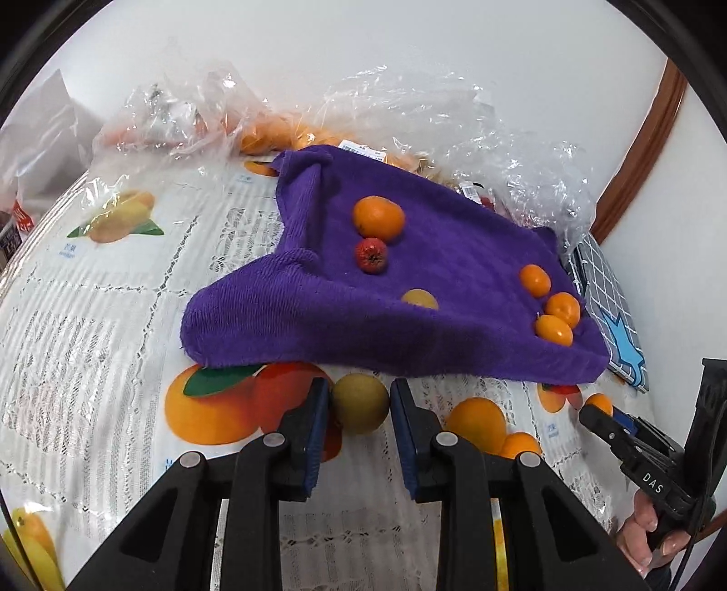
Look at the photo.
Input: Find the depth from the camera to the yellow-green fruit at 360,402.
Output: 11.0 cm.
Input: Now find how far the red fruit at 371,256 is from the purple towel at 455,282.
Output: 8.7 cm.
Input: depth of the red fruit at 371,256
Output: 18.1 cm.
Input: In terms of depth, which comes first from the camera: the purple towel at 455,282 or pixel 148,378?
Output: Pixel 148,378.
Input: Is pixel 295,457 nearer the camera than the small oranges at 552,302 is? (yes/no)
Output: Yes.
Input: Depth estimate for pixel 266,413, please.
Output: 11.4 cm.
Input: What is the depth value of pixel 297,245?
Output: 13.4 cm.
